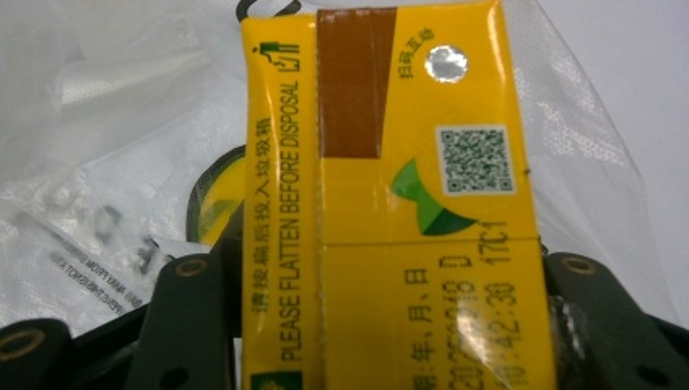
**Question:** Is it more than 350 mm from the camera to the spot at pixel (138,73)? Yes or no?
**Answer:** no

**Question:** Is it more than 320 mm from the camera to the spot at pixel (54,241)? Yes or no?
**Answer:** no

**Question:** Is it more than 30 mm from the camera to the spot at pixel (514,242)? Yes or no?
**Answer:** yes

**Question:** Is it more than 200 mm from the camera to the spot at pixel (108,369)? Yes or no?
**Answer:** no

